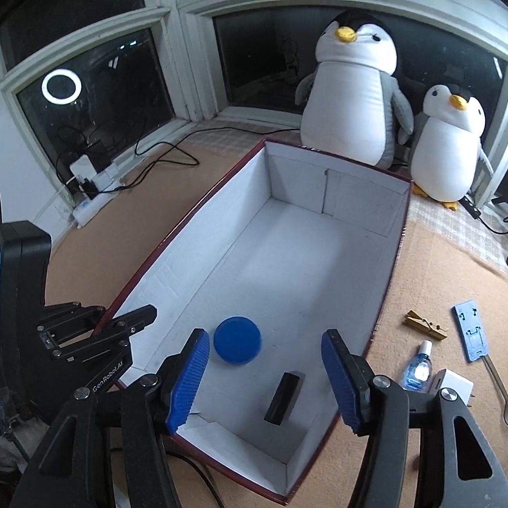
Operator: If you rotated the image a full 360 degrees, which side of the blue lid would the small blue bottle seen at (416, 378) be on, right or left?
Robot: right
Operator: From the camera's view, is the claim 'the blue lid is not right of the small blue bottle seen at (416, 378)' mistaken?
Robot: no
